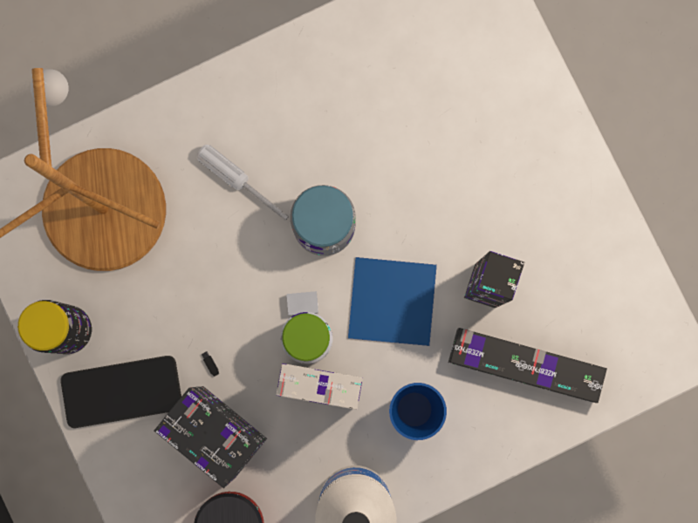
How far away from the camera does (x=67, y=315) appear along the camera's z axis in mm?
1643

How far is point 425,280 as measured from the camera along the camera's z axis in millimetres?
1778

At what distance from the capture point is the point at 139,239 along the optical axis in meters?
1.772

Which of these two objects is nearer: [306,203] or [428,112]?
[306,203]

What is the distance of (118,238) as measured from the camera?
1.772 metres

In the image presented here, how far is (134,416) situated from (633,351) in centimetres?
62.9

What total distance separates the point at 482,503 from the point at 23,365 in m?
0.818

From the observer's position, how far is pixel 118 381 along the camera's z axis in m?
1.763

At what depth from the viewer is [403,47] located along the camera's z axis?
1.805 m

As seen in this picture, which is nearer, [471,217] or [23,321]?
[23,321]

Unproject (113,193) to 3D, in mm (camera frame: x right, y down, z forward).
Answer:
(-295, -86, 1776)

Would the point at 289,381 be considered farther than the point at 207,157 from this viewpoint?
No

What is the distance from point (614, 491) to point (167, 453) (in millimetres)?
946

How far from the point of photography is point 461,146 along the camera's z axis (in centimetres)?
179.5

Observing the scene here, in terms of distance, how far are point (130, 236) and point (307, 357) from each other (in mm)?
284

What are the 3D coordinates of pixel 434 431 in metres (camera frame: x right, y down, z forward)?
(0.102, 0.202, 1.672)

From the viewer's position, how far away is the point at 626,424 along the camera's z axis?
2415mm
